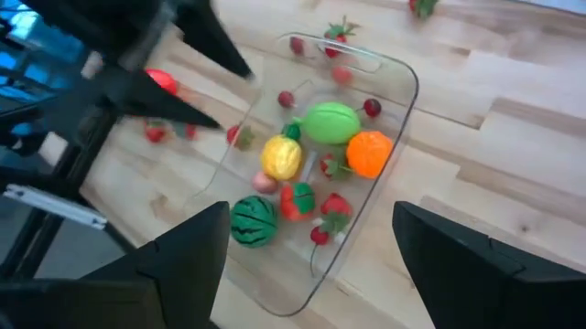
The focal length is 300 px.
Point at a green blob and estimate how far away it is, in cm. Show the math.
Position in the image: (253, 213)
Edges: (254, 196), (254, 247)
Span in the image = 247 - 196 = 51 px
True span ≈ 5.9 cm
Distance = focal length · true span / span in the image = 300 · 5.9 / 51 = 34.7 cm
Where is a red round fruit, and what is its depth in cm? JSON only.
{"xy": [286, 99], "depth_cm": 40.9}
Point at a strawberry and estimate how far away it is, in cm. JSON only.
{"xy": [341, 30], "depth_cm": 38.6}
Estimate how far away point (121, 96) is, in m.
0.187
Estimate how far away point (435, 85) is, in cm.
34.7
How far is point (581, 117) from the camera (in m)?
0.286
